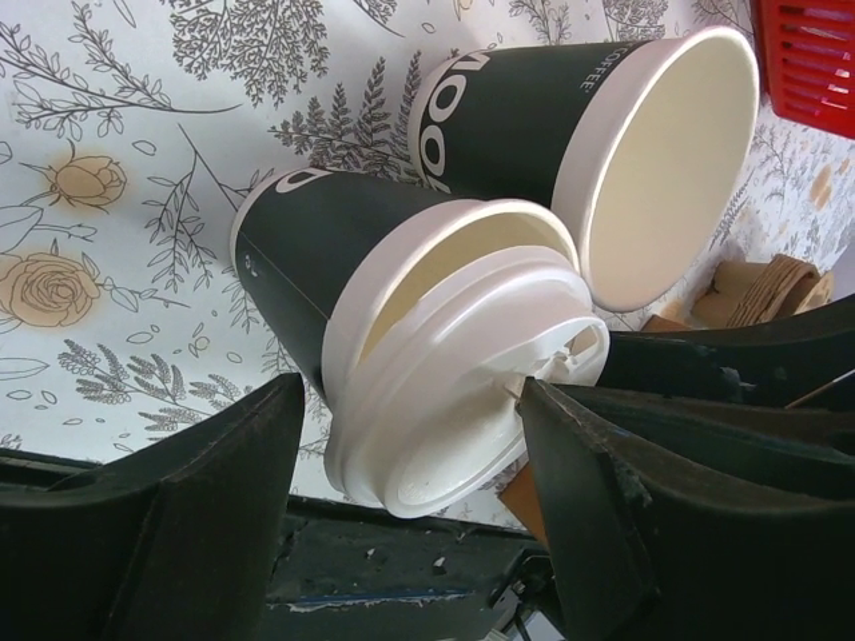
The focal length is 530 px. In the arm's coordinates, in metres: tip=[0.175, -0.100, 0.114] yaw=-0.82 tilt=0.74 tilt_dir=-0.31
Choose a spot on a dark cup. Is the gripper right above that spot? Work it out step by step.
Dark cup: pixel (307, 254)
Going straight down, the gripper lands at: (412, 388)
Error right in the picture ≈ -0.014 m
Error up in the picture ≈ 0.035 m
Picture right, in the arm's axes = (cos(yaw), sin(yaw)) = (cos(-0.82), sin(-0.82)) = (0.682, -0.731)
Picture up, in the arm's axes = (-sin(yaw), cos(yaw)) = (0.731, 0.682)
Move = error right × picture right + error up × picture up = -0.014 × (0.682, -0.731) + 0.035 × (0.731, 0.682) = (0.016, 0.034) m
New position = tip + move = (0.175, -0.100) + (0.016, 0.034) = (0.191, -0.066) m
Length of the move = √(0.016² + 0.034²) = 0.038 m
Lined up (within 0.02 m)? 0.038 ≥ 0.02, so no
